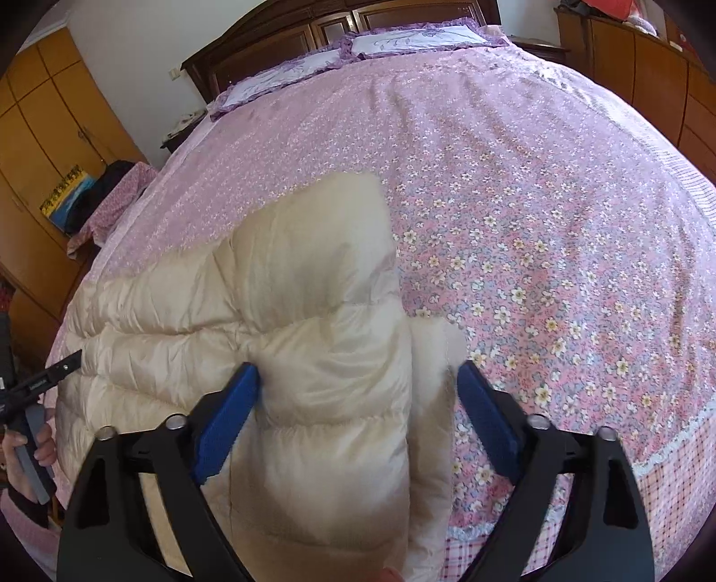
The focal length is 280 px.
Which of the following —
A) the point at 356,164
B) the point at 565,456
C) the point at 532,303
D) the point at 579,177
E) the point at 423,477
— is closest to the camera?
the point at 565,456

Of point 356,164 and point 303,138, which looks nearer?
point 356,164

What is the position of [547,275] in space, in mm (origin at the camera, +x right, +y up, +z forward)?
(139, 15, 167)

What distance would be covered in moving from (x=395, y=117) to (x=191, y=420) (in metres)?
0.495

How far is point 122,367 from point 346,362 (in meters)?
0.178

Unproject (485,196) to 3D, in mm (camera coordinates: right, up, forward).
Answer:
(121, 93, 230)

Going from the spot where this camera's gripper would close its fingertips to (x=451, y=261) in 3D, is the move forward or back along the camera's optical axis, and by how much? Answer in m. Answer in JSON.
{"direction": "forward", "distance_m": 0.072}

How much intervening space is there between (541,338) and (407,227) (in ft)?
0.476

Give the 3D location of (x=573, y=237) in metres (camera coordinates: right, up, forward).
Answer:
(0.180, 0.048, 0.176)

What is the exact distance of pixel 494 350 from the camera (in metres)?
0.156

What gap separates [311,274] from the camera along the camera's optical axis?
117 mm

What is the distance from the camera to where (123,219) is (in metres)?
0.688

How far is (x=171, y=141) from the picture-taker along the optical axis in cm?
141.2

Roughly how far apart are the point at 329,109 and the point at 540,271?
1.955ft

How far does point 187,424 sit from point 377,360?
7.4 cm

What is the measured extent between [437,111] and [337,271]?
0.430 meters

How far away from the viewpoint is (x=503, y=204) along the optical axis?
0.217 metres

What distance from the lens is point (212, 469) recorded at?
0.213 ft

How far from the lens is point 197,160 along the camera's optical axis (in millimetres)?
689

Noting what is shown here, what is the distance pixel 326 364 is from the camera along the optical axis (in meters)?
0.107

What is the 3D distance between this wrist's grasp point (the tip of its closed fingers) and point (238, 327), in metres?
0.066

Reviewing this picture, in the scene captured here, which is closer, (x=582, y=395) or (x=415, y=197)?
(x=582, y=395)

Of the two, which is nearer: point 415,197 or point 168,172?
point 415,197

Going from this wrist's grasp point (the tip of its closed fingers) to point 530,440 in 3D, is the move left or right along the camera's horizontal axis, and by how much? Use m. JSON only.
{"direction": "right", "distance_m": 0.051}

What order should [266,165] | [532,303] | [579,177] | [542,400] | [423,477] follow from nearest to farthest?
1. [423,477]
2. [542,400]
3. [532,303]
4. [579,177]
5. [266,165]

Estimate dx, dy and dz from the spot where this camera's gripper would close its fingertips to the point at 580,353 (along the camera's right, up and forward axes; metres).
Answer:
(0.141, 0.000, 0.003)

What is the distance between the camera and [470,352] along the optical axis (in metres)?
0.161
